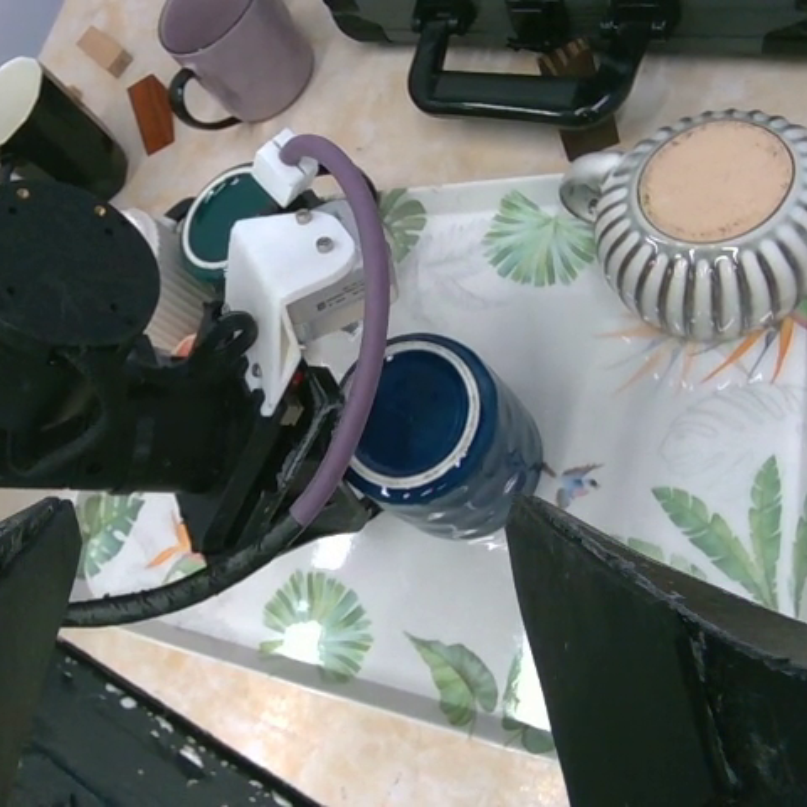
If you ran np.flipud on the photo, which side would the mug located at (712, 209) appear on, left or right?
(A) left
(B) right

(B)

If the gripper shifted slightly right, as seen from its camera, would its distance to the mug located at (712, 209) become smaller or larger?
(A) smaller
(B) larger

(A)

